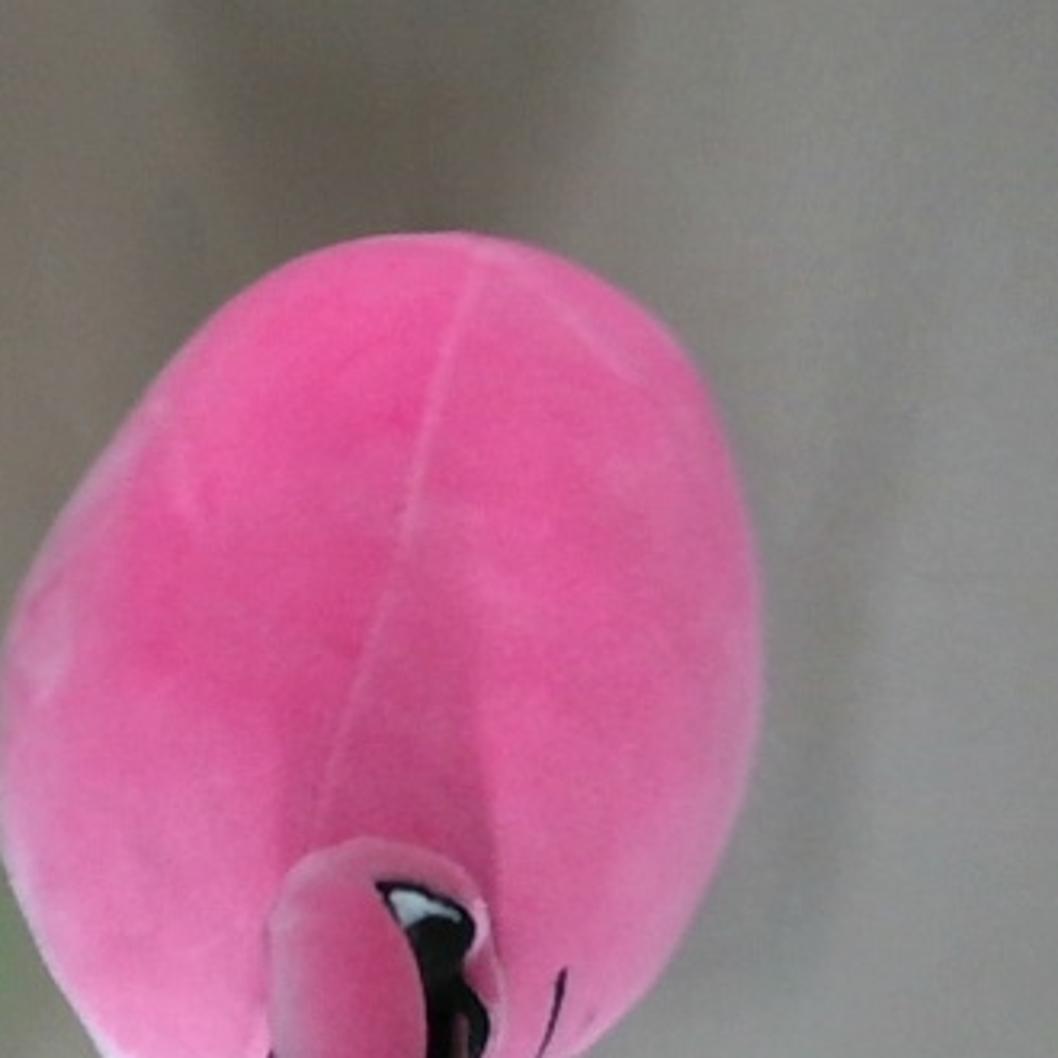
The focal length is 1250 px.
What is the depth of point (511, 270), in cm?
20.6
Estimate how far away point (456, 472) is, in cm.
18.7
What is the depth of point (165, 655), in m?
0.179
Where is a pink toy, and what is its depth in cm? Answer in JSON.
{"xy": [392, 604], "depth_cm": 17.8}
